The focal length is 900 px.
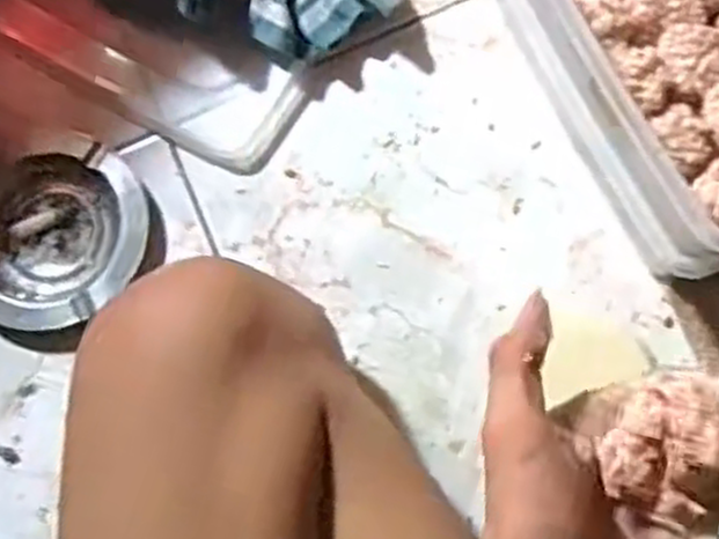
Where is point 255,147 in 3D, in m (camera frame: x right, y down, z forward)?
(-0.064, -0.076, 0.553)

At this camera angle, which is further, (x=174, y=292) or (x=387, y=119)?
(x=387, y=119)

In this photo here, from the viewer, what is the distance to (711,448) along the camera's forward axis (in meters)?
0.338

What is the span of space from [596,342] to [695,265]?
0.223ft

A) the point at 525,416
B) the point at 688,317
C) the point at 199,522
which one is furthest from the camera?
the point at 688,317

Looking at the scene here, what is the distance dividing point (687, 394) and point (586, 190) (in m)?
0.211

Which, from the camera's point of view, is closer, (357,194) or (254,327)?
(254,327)

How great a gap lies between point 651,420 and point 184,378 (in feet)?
0.670

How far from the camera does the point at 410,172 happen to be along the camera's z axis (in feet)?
1.793

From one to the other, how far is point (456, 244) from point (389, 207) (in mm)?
47

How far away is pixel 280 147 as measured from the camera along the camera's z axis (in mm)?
553

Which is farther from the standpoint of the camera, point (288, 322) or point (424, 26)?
point (424, 26)

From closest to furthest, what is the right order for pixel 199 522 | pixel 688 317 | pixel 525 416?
pixel 525 416 → pixel 199 522 → pixel 688 317

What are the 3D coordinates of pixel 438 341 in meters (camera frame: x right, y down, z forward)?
(0.047, 0.043, 0.531)

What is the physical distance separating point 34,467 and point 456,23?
1.211 ft

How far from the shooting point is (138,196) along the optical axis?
1.801 feet

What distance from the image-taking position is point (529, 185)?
539 millimetres

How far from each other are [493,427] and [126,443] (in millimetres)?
172

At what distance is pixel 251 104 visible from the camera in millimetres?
558

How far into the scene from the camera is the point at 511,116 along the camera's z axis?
548 millimetres

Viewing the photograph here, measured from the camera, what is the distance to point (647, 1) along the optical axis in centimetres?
45.5

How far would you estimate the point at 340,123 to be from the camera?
1.819 ft

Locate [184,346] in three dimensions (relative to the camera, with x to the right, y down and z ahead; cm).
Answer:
(-8.0, 3.5, 41.8)
